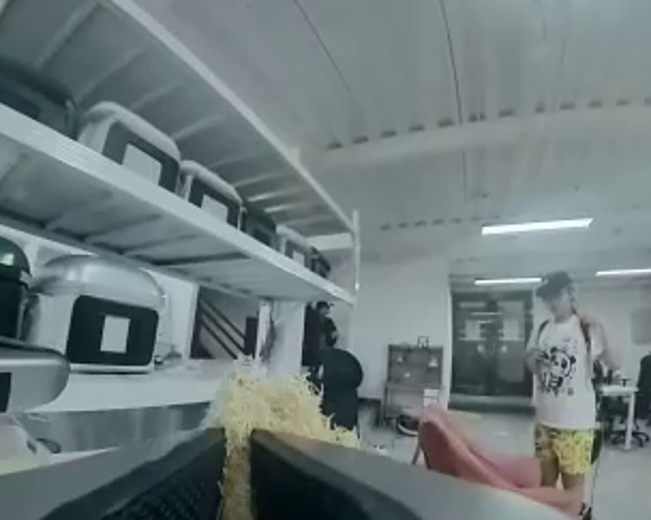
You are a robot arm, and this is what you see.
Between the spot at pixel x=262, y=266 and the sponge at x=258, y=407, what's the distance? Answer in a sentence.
It's about 1.1 metres.

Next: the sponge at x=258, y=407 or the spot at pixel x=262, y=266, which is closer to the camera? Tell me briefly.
Going with the sponge at x=258, y=407.

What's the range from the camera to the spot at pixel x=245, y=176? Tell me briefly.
Depth: 1.4 metres.

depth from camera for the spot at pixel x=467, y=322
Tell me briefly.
Maybe 5.1 metres.

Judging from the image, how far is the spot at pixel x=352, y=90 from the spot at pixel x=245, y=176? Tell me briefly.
Roughly 1.3 metres in a straight line.

